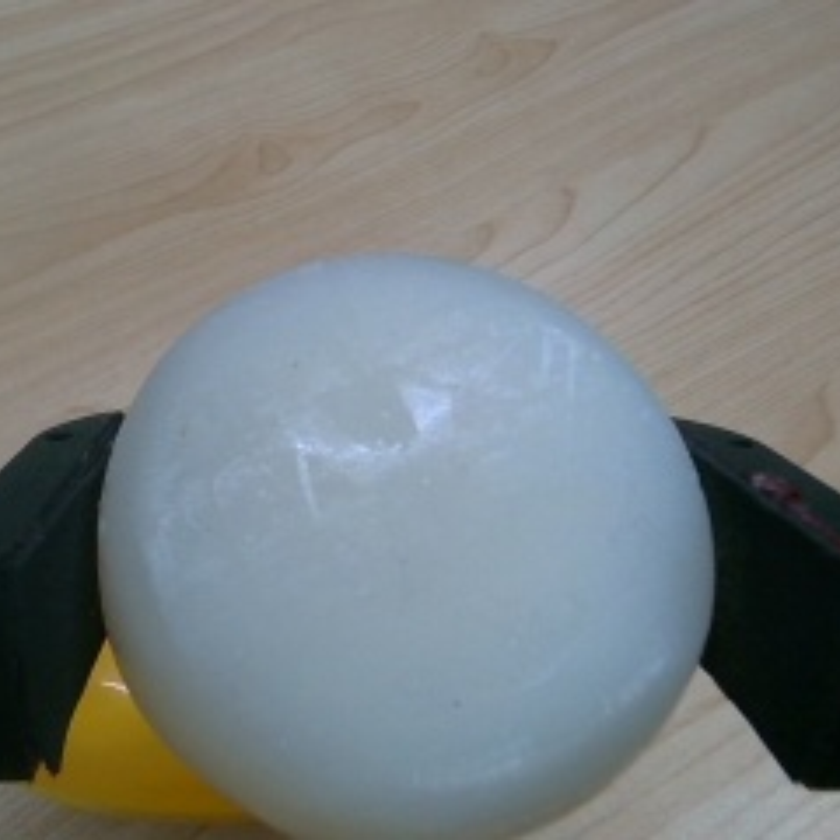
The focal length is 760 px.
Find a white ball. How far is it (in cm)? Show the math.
Location: (407, 551)
Opposite edges: (103, 547), (708, 547)
Size in pixels = 708 - 103 = 605 px
Actual size ~ 6.2 cm
Distance from the camera = focal length * actual size / size in pixels = 760 * 6.2 / 605 = 7.8 cm
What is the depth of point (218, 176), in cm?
24.2
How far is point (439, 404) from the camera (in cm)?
7.6
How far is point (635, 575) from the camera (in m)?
0.073
